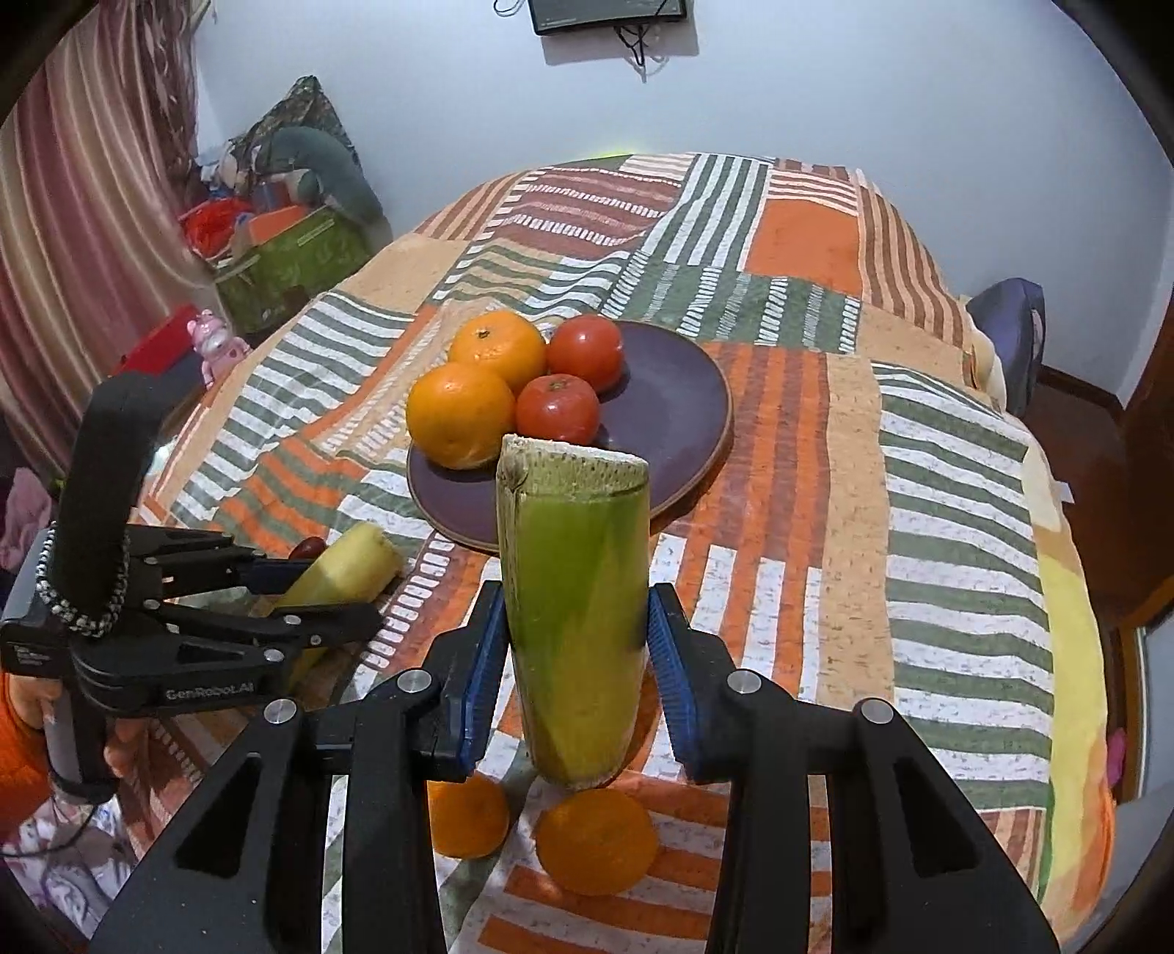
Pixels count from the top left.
Jaw opening for the green-yellow cane stick? Use cm. Tell me briefly. Answer: The width across the green-yellow cane stick works out to 3.3cm.
